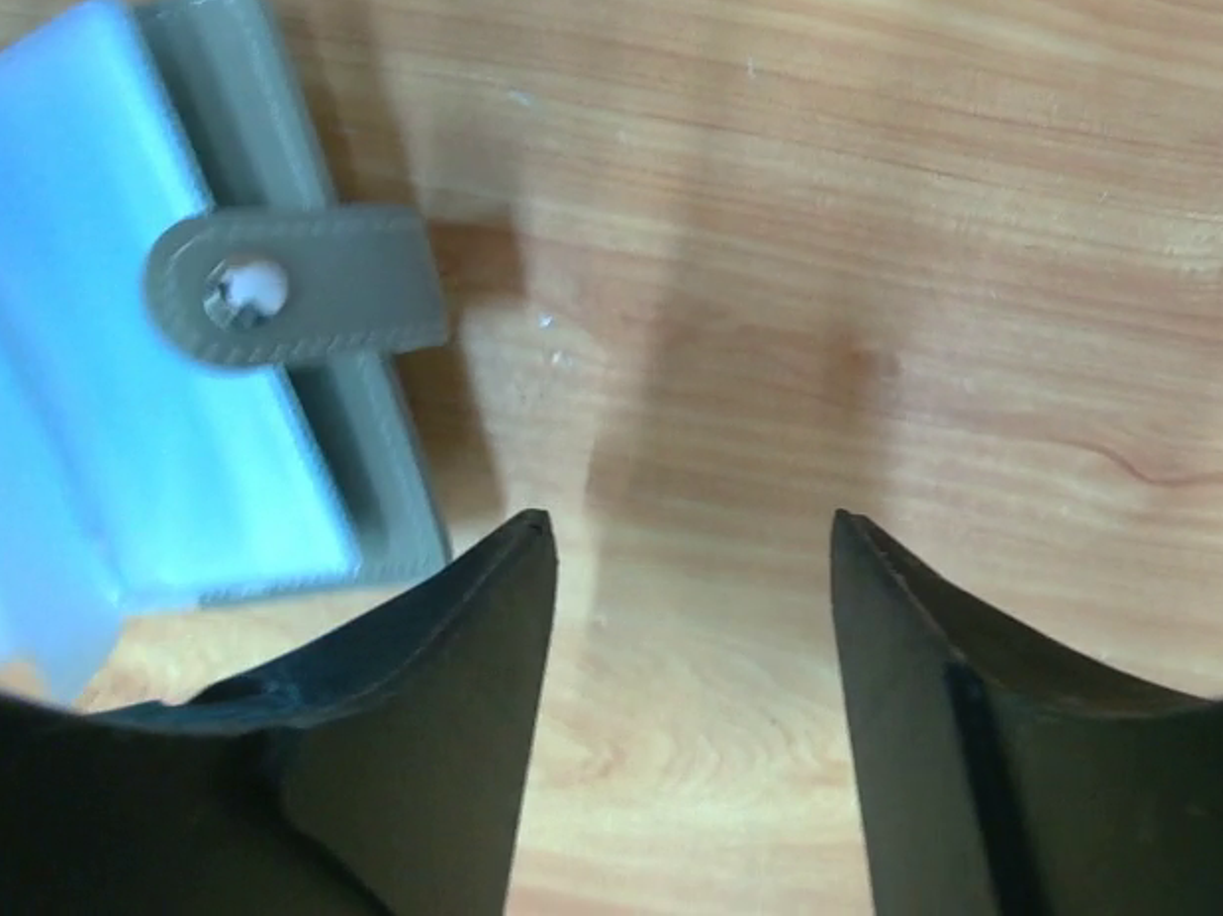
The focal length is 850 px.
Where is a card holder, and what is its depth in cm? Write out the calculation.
Location: (335, 258)
Endpoints: (147, 308), (429, 256)
Apparent span = sqrt((429 - 147)^2 + (308 - 256)^2) = 287 px
Real span ≈ 4.5 cm
Distance from the camera = focal length * real span / apparent span = 850 * 4.5 / 287 = 13.3 cm
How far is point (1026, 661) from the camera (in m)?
0.082
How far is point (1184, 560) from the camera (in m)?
0.170
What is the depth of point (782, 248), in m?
0.158
